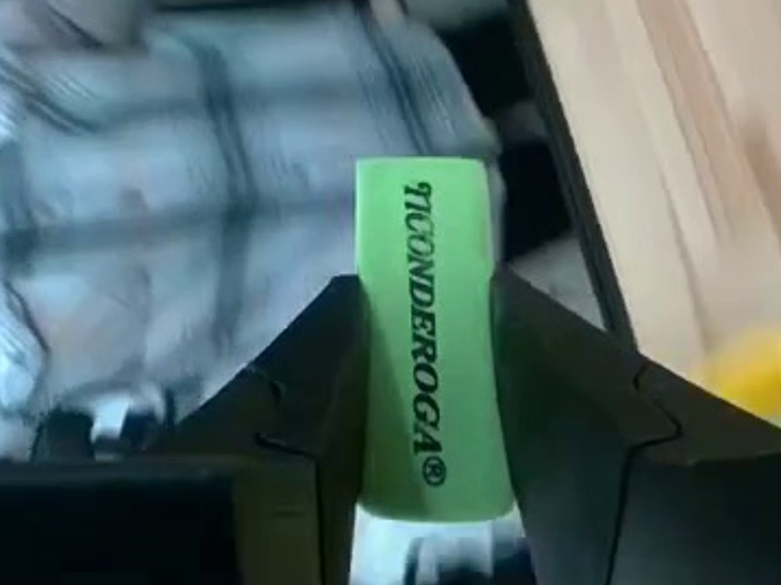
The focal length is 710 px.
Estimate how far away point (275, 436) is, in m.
0.061
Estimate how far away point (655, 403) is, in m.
0.067
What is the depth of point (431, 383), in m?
0.095
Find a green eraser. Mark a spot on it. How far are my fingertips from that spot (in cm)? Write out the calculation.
Where the fingertips would meet: at (438, 312), depth ~ 10.9 cm
Green eraser: at (425, 229), depth ~ 10.5 cm
Forward = object depth - fingertip depth = 10.5 - 10.9 = -0.4 cm
Right of the fingertips ~ -0.2 cm
Down from the fingertips ~ -1.3 cm
Straight-line distance = sqrt(forward**2 + right**2 + down**2) = sqrt((-0.4)**2 + (-0.2)**2 + (-1.3)**2) = 1.4 cm
